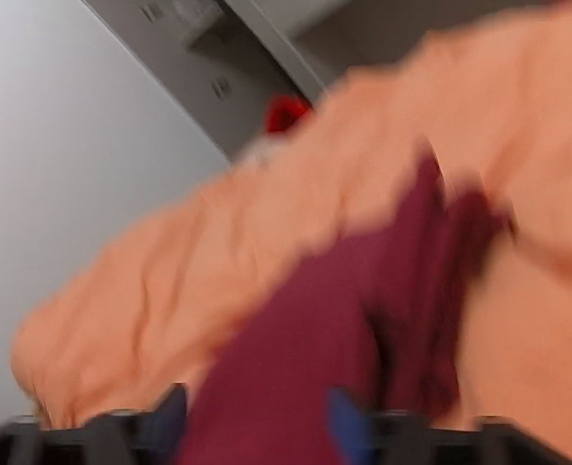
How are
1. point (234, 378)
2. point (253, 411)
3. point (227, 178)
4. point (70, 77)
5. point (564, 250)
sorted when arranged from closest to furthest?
point (564, 250)
point (253, 411)
point (234, 378)
point (227, 178)
point (70, 77)

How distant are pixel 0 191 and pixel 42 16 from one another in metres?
0.931

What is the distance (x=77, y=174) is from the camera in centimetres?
173.5

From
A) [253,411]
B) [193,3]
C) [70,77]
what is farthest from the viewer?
[193,3]

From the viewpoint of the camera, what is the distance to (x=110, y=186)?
1.827 metres

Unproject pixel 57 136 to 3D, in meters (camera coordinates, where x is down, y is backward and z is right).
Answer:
(-0.440, -1.702, -0.972)

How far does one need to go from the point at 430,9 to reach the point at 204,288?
206.4 cm

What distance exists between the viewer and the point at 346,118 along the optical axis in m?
0.745

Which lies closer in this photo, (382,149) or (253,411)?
(253,411)

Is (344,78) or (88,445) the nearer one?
(88,445)

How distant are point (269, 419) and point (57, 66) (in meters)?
2.041

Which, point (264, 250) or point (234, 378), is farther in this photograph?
point (264, 250)

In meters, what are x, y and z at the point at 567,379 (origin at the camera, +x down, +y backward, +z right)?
(0.057, -0.152, 0.120)

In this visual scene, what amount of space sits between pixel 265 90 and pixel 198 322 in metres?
2.283

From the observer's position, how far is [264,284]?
551 mm

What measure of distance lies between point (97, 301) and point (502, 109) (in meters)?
0.717

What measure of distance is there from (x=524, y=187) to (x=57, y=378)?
0.673 metres

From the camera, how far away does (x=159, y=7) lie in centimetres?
216.8

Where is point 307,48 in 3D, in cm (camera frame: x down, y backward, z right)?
(-88.8, -200.8, 10.9)

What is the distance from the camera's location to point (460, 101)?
0.523 metres

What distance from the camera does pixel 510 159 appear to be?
374mm

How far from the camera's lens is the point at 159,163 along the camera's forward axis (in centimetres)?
201.6

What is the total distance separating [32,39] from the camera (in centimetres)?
168.3
